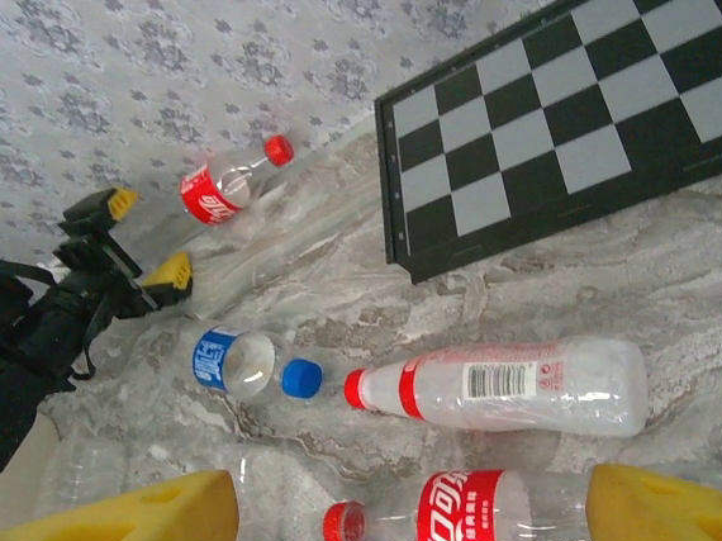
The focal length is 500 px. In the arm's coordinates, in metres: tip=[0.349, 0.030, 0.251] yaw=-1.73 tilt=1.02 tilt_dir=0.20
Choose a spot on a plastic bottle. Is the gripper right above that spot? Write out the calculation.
Plastic bottle: pixel (575, 385)
Spot straight below the gripper: (624, 534)
Error right in the image: about 0.001 m
Error up in the image: about 0.067 m
Image right, in the arm's axes = (cos(yaw), sin(yaw)) = (cos(-1.73), sin(-1.73)) = (-0.159, -0.987)
Image up, in the arm's axes = (-sin(yaw), cos(yaw)) = (0.987, -0.159)
Move = error right * image right + error up * image up = 0.001 * (-0.159, -0.987) + 0.067 * (0.987, -0.159) = (0.066, -0.012) m
Goal = tip + move = (0.349, 0.030) + (0.066, -0.012) = (0.415, 0.018) m
Distance to move = sqrt(0.066^2 + (-0.012)^2) = 0.067 m
Lined up (within 0.02 m)? 0.067 >= 0.02, so no
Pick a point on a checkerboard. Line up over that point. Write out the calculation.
Checkerboard: pixel (598, 107)
Spot straight below the gripper: (624, 534)
Error right in the image: about 0.047 m (measured parallel to the ground, though from here the point appears left of the landing spot)
Error up in the image: about 0.259 m
Image right, in the arm's axes = (cos(yaw), sin(yaw)) = (cos(-1.73), sin(-1.73)) = (-0.159, -0.987)
Image up, in the arm's axes = (-sin(yaw), cos(yaw)) = (0.987, -0.159)
Move = error right * image right + error up * image up = 0.047 * (-0.159, -0.987) + 0.259 * (0.987, -0.159) = (0.248, -0.088) m
Goal = tip + move = (0.349, 0.030) + (0.248, -0.088) = (0.597, -0.058) m
Distance to move = sqrt(0.248^2 + (-0.088)^2) = 0.263 m
Lined up to begin with (within 0.02 m)? 0.263 >= 0.02, so no
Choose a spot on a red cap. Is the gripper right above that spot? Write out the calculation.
Red cap: pixel (345, 520)
Spot straight below the gripper: (624, 534)
Error right in the image: about -0.159 m
Error up in the image: about 0.014 m
Image right, in the arm's axes = (cos(yaw), sin(yaw)) = (cos(-1.73), sin(-1.73)) = (-0.159, -0.987)
Image up, in the arm's axes = (-sin(yaw), cos(yaw)) = (0.987, -0.159)
Move = error right * image right + error up * image up = -0.159 * (-0.159, -0.987) + 0.014 * (0.987, -0.159) = (0.039, 0.155) m
Goal = tip + move = (0.349, 0.030) + (0.039, 0.155) = (0.388, 0.185) m
Distance to move = sqrt(0.039^2 + 0.155^2) = 0.160 m
Lined up (within 0.02 m)? 0.160 >= 0.02, so no
